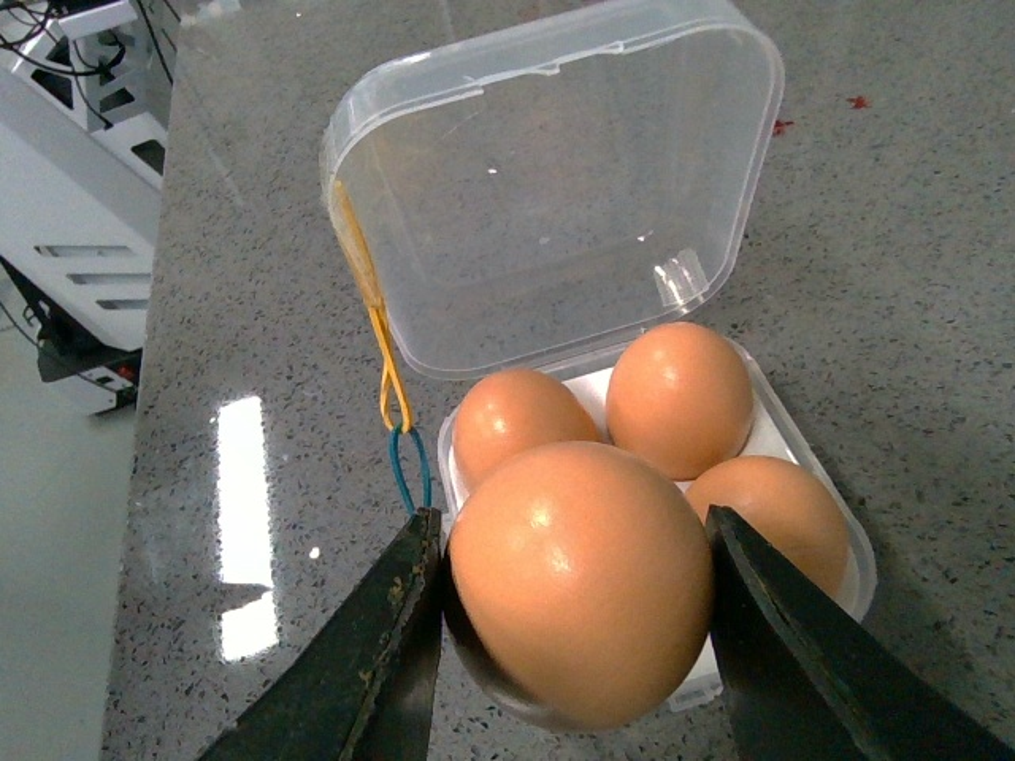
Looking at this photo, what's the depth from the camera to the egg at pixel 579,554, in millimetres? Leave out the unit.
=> 82
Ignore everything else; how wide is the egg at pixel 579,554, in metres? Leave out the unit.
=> 0.035
